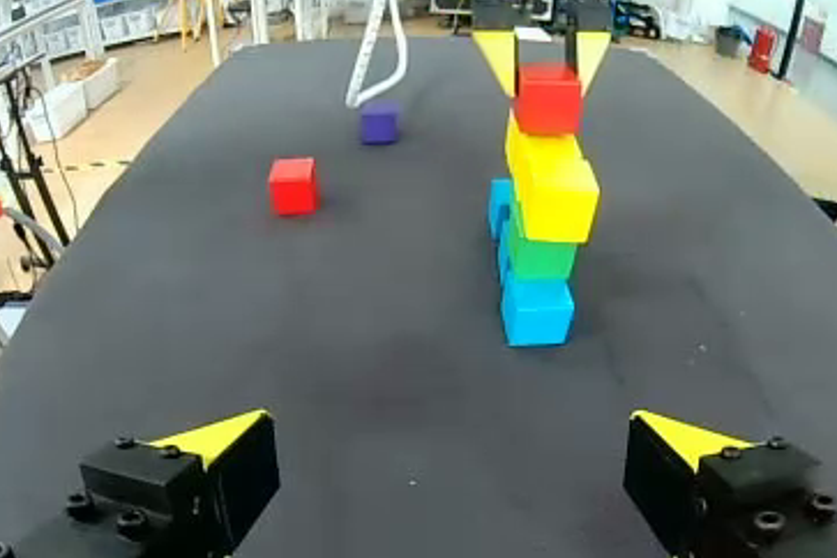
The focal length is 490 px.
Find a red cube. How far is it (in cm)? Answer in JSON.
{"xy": [549, 91], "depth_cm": 23.3}
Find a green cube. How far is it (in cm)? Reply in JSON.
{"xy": [533, 259], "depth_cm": 23.8}
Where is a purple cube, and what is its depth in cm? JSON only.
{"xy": [379, 116], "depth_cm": 40.7}
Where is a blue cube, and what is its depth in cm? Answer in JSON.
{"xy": [533, 305], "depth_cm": 24.1}
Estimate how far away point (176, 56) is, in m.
3.105
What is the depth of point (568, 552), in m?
0.168
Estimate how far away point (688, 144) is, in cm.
47.2
